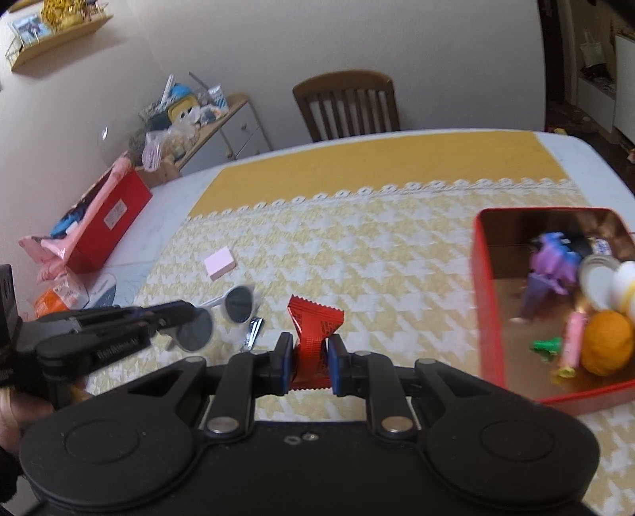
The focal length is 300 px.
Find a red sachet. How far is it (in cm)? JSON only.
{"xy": [314, 337], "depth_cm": 12.5}
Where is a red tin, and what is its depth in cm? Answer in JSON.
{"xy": [486, 318], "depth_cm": 19.9}
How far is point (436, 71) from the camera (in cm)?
87.0
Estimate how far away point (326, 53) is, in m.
0.912
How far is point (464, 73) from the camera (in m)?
0.839
